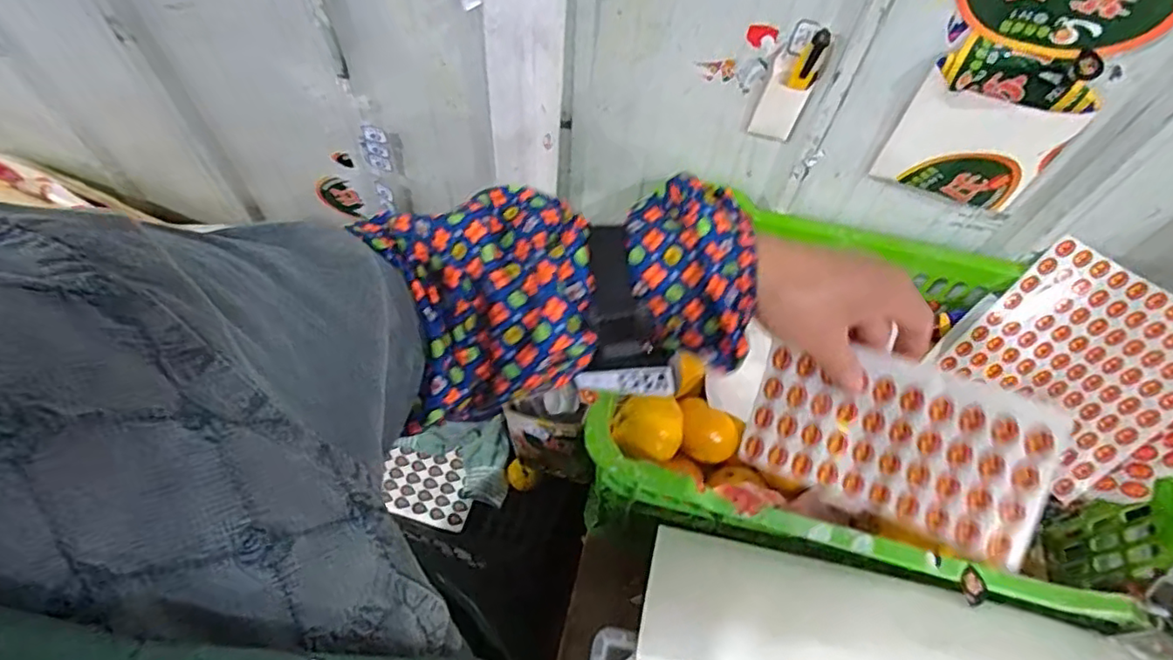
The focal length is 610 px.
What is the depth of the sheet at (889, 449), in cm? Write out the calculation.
Opposite edges: (708, 375), (1044, 504)
Real span ~ 22.4 cm
Apparent span = sqrt((1044 - 708)**2 + (504 - 375)**2) = 360 px
Distance = focal length * real span / apparent span = 610 * 22.4 / 360 = 38.0 cm
